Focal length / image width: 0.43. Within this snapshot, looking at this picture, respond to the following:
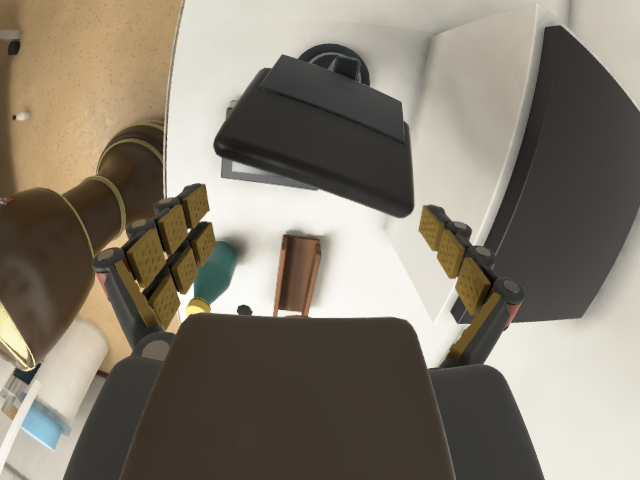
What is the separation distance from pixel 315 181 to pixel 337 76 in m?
0.109

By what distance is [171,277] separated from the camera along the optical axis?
120 mm

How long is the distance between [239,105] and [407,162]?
117 mm

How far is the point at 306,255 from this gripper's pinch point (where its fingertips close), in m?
0.289

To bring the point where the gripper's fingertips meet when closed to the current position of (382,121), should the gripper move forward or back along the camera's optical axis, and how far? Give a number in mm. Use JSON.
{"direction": "forward", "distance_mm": 19}

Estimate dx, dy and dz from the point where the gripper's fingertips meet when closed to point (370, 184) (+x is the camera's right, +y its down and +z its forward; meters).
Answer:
(0.032, -0.017, -0.010)

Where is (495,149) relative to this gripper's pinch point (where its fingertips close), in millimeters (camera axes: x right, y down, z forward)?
(150, -61, 24)

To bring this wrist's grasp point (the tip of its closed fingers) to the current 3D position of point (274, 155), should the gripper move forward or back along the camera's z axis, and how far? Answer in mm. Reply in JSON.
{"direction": "back", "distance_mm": 23}

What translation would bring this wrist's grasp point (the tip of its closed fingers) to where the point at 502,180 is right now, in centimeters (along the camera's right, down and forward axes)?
(15.0, -3.3, 1.9)

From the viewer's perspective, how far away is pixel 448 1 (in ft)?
0.898

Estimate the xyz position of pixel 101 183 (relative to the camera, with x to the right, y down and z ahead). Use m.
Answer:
(-0.737, -0.191, 0.721)

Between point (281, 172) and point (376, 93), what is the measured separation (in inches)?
4.71

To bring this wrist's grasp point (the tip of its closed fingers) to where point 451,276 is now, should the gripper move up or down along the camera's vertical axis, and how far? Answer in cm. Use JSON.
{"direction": "down", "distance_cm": 3.3}

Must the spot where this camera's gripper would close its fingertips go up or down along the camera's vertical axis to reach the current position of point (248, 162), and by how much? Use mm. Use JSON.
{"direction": "up", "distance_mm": 28}

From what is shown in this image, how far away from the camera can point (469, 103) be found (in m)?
0.228

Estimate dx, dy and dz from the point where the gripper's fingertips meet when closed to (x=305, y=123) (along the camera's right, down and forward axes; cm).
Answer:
(-0.6, -5.7, -0.6)

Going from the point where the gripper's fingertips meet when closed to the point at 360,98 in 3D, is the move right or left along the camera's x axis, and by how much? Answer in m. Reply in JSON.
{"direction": "right", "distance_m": 0.034}

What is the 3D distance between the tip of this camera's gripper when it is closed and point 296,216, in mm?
267

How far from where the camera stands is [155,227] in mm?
113

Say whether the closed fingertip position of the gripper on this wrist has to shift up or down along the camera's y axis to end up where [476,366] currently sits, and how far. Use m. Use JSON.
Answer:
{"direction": "down", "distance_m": 0.042}
